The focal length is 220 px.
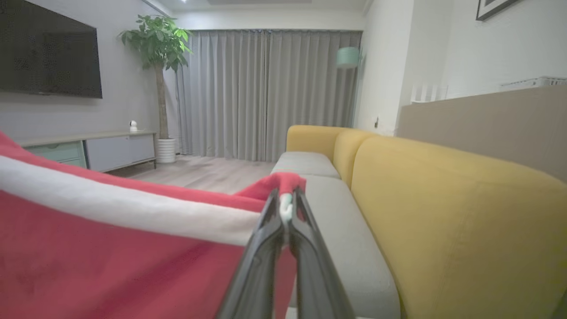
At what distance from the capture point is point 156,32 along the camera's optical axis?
8.603 feet

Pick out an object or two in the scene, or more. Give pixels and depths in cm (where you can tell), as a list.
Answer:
- garment (111, 247)
- low cabinet (102, 150): 208.8 cm
- yellow backrest (465, 212): 46.0 cm
- potted plant (160, 67): 304.0 cm

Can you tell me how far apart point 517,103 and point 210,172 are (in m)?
2.835

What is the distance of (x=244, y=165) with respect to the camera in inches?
135.32

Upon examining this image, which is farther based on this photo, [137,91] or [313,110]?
[313,110]

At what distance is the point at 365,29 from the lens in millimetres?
3023

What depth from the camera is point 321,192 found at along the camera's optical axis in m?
1.198

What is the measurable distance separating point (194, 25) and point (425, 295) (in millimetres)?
4312

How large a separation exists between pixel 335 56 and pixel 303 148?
1660 millimetres

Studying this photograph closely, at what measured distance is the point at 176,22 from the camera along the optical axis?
11.183 feet

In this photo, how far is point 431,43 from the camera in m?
1.471

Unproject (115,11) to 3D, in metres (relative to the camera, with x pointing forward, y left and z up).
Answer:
(2.372, 1.926, 1.901)

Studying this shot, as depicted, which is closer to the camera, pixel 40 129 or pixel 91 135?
pixel 40 129

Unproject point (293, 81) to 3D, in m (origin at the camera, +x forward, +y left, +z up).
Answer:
(3.494, -0.162, 1.537)

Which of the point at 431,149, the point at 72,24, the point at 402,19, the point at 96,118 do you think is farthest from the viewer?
the point at 96,118

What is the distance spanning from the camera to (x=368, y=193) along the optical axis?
1090 millimetres

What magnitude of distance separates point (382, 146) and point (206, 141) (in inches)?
133.76

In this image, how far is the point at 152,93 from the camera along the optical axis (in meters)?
3.103
